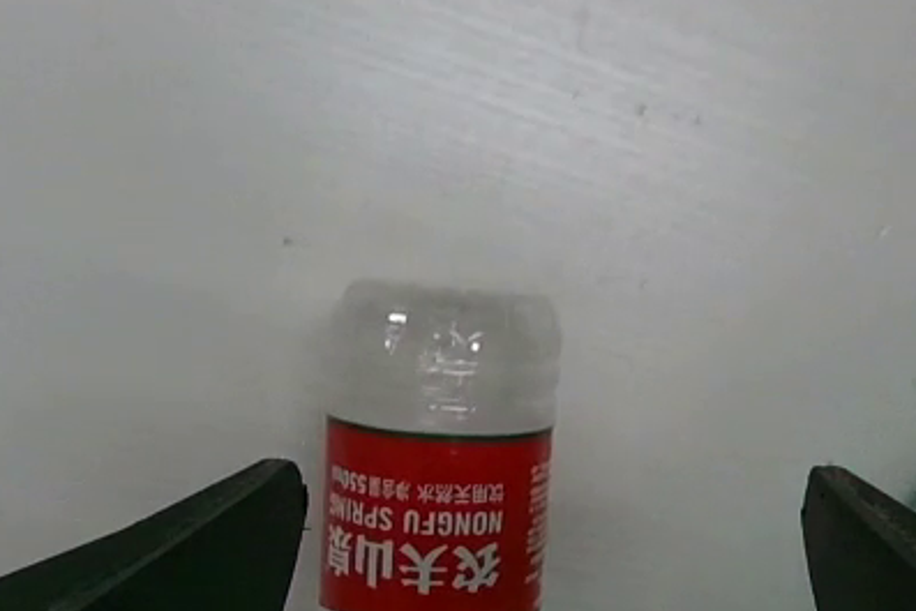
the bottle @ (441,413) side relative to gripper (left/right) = Left.
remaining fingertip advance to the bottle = 0.055 m.
